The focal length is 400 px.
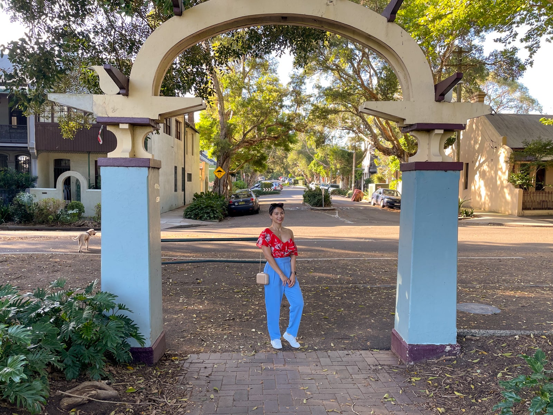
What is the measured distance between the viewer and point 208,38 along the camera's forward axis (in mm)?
4430

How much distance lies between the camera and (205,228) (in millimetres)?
17188

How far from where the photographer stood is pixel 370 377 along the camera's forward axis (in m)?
3.98

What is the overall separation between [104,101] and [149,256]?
163 cm

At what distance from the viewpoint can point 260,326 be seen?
5391mm

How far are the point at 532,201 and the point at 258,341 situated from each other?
2431 cm

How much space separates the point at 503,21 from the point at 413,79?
34.8 feet

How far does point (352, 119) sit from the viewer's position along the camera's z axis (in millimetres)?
29969

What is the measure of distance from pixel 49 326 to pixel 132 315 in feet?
2.98

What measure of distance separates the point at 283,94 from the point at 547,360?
81.0 feet

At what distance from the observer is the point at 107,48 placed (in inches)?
335

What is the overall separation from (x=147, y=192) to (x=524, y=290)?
693 cm

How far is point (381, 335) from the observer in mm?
5102

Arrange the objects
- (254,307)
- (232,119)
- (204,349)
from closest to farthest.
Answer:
(204,349), (254,307), (232,119)

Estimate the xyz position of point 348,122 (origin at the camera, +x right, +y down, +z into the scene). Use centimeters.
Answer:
(545, -639, 3006)

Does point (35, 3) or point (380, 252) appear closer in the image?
point (35, 3)

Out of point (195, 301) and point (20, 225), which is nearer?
point (195, 301)

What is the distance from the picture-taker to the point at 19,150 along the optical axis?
22.4 m

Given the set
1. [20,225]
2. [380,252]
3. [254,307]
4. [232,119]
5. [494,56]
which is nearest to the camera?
[254,307]

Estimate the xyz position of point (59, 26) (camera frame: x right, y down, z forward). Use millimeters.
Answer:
(-4093, -3421, 7539)

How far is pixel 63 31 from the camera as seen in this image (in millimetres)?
7480

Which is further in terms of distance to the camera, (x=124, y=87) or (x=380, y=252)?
(x=380, y=252)

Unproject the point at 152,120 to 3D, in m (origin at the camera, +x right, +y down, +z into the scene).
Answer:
(-1.29, -0.90, 4.15)
